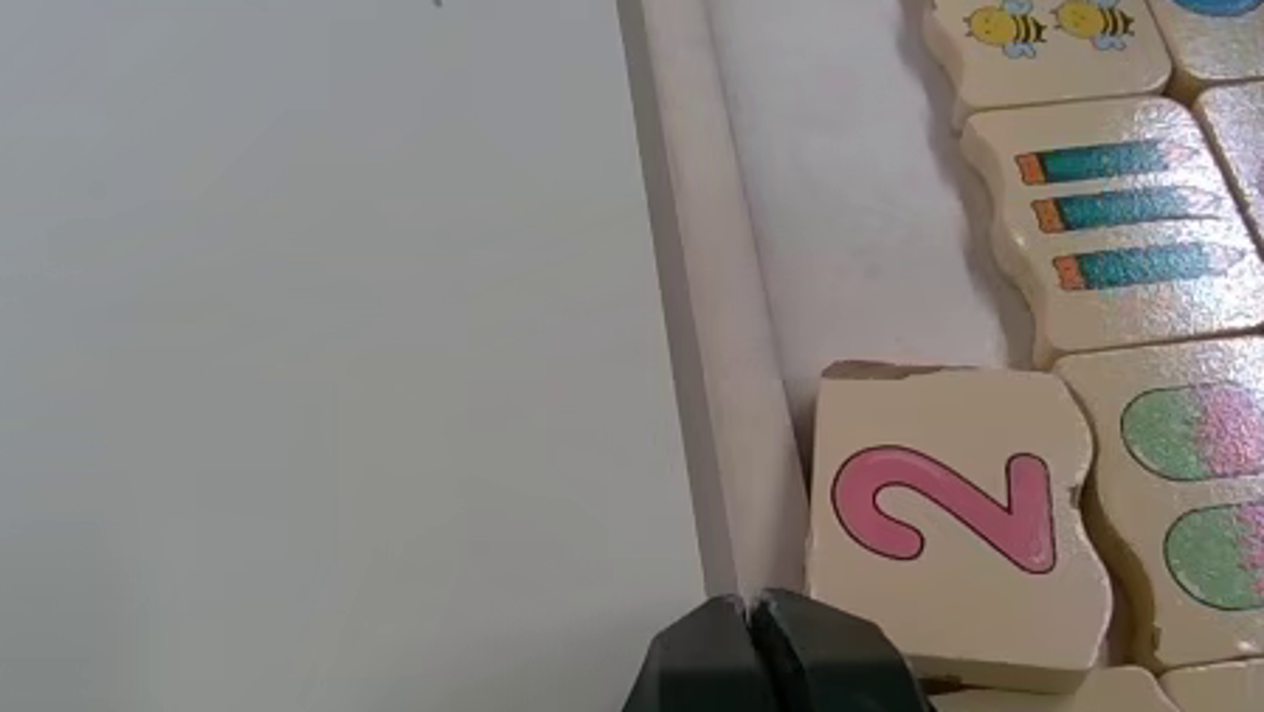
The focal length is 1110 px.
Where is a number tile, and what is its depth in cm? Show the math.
Pixel: (950, 541)
Opposite edges: (810, 520), (1086, 534)
Size in the image = √((1086 − 810)² + (534 − 520)²) = 276 px
Actual size ≈ 2.7 cm
Depth = focal length × actual size ÷ size in the image = 1110 × 2.7 ÷ 276 = 10.9 cm
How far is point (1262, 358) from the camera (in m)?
0.119
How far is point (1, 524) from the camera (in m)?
0.116
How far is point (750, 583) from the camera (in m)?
0.111
